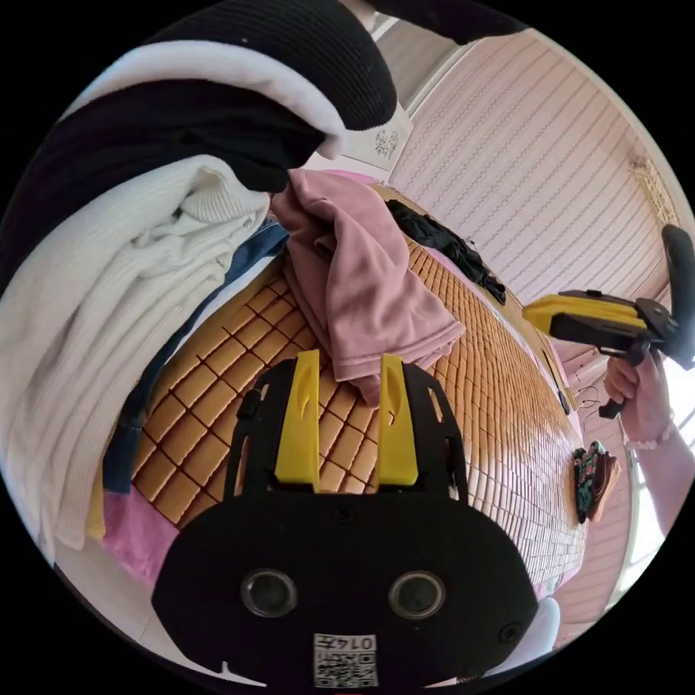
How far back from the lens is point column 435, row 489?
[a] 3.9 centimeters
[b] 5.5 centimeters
b
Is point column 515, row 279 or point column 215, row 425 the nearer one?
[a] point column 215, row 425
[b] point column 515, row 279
a
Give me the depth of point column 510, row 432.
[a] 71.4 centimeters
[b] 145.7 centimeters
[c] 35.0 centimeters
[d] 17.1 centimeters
c
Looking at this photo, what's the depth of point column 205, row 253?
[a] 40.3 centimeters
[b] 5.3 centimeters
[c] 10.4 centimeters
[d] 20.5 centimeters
c
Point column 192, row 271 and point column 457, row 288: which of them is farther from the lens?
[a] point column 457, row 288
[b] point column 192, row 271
a
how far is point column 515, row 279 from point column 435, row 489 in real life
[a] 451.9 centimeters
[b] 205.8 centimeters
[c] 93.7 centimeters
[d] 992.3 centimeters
b
